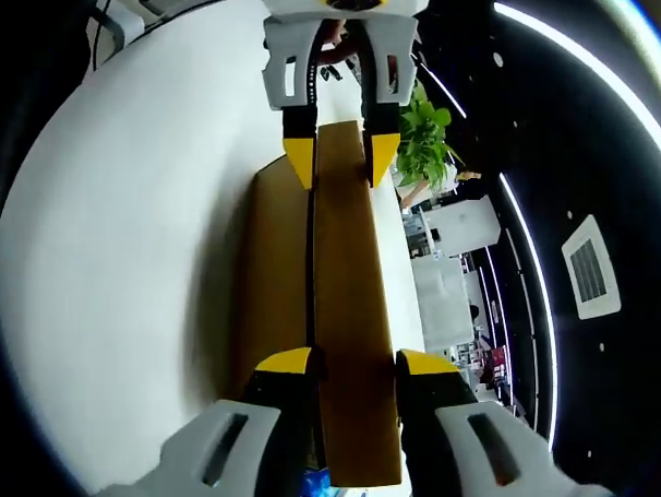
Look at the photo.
Please report the distance between the lens and pixel column 274, row 335. Tell me briefly.

Approximately 5.7 inches.

Hey, which is nearer the camera, pixel column 287, row 162 or pixel column 497, row 281? Answer in a sentence.

Pixel column 287, row 162 is in front.

From where this photo was taken, how far away is pixel column 425, row 75? Answer in a sentence.

That's 162.3 inches.

Length of the straight line joining pixel column 448, row 331 and pixel column 242, row 197? Tell me briefly.

Somewhere around 42.6 inches.

Need depth of pixel column 356, row 226 from the camera. Answer in a sentence.

The camera is 5.7 inches from pixel column 356, row 226.

Pixel column 448, row 331 and pixel column 242, row 197: which of them is farther from the lens? Answer in a sentence.

Pixel column 448, row 331 is farther.

Pixel column 425, row 75 is how far from pixel column 356, row 226? Tell me briefly.

246.4 inches or so.

